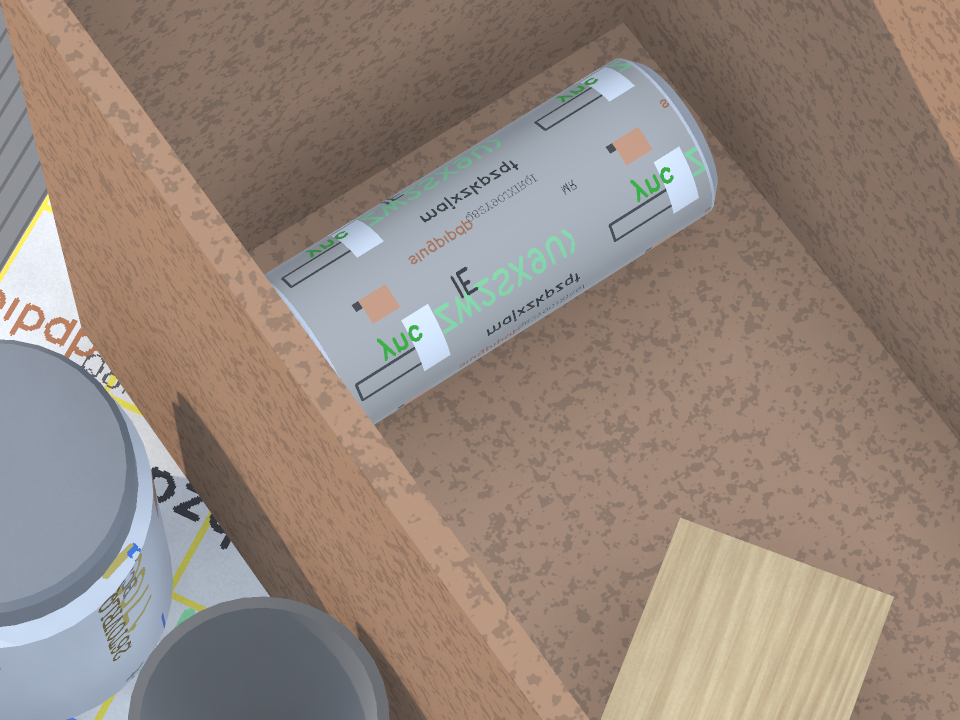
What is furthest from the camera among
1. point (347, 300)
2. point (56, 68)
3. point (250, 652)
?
point (347, 300)

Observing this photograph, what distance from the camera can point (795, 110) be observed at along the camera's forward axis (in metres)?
0.943

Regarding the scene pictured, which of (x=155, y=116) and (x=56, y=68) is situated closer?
(x=56, y=68)

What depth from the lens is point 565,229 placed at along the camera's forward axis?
948 mm

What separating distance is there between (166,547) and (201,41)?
15.1cm

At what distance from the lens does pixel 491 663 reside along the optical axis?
730 mm

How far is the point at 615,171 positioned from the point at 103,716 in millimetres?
212

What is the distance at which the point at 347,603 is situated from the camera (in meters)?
0.849

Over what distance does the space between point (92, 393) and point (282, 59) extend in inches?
4.19

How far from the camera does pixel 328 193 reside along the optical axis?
0.997 metres

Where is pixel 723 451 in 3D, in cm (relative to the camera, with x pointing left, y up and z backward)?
(-7.1, -2.7, -97.3)

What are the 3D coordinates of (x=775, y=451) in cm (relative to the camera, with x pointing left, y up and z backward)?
(-8.6, -2.7, -97.3)

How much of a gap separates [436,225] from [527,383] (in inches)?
2.55

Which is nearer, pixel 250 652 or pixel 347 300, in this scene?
pixel 250 652

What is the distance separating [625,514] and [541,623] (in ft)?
0.136

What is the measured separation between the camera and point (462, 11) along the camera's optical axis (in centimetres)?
95.1

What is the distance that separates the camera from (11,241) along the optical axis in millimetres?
1748

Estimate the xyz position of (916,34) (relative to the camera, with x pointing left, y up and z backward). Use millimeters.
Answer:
(-110, 82, -842)

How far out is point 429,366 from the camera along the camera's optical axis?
94.5 centimetres

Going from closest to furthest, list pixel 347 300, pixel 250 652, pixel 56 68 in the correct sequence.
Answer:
pixel 56 68, pixel 250 652, pixel 347 300

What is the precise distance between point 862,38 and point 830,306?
5.37 inches

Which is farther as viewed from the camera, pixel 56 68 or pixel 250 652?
pixel 250 652

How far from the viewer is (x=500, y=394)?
979 millimetres
